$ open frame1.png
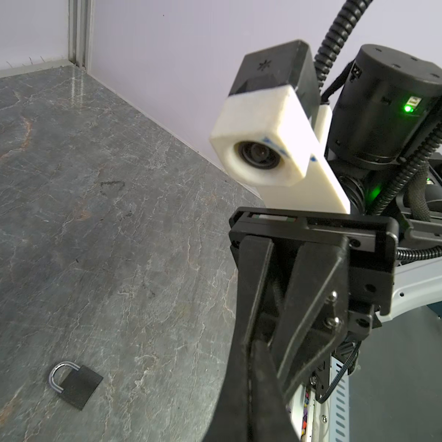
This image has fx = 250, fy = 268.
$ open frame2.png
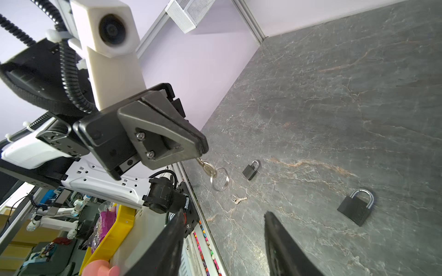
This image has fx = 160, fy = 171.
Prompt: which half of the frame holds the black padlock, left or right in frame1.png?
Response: left

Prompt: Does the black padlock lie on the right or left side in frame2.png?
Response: right

